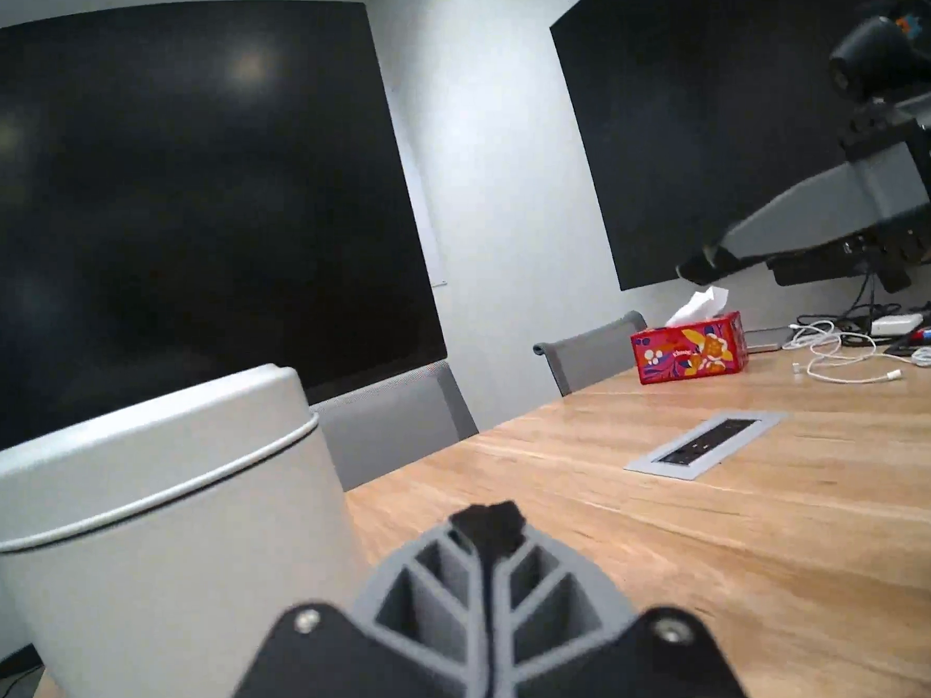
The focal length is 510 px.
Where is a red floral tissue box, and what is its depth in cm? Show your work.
Pixel: (700, 349)
Edge pixels: (635, 362), (744, 339)
Apparent size = sqrt((744 - 635)^2 + (362 - 339)^2) = 111 px
Real size ≈ 24.2 cm
Depth = focal length * real size / apparent size = 510 * 24.2 / 111 = 111.2 cm
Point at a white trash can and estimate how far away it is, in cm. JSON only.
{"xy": [150, 533], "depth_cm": 16.8}
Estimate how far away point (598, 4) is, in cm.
144.4
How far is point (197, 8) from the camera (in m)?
0.363
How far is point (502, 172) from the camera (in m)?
2.317
